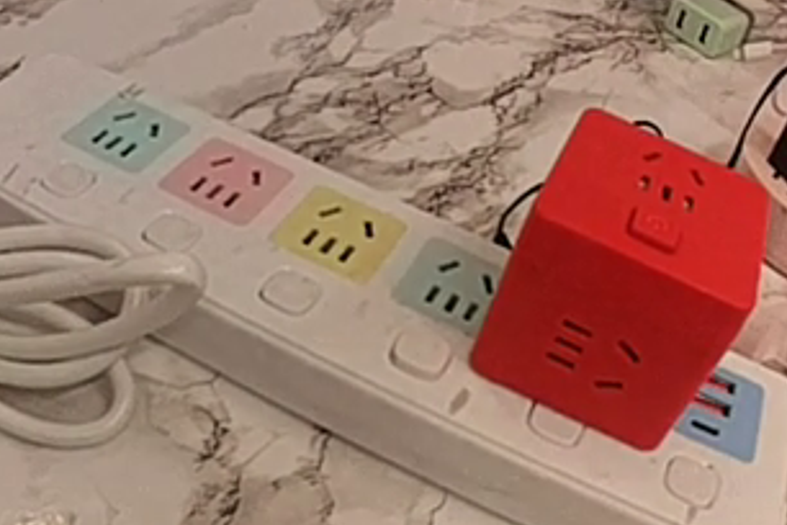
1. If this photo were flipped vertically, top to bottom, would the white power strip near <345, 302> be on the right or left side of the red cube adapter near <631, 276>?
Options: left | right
left
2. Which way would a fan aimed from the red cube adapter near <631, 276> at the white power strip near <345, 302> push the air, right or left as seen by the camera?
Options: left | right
left
